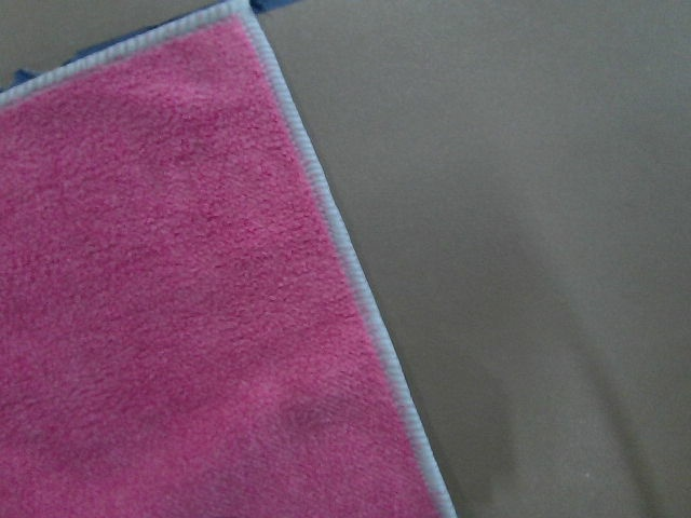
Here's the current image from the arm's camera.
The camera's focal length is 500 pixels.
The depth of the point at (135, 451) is 18.0cm.
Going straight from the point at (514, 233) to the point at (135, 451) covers 15.8cm.
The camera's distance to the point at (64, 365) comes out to 18.2cm.
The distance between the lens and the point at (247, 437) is 17.7cm.
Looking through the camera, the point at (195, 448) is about 17.8cm away.
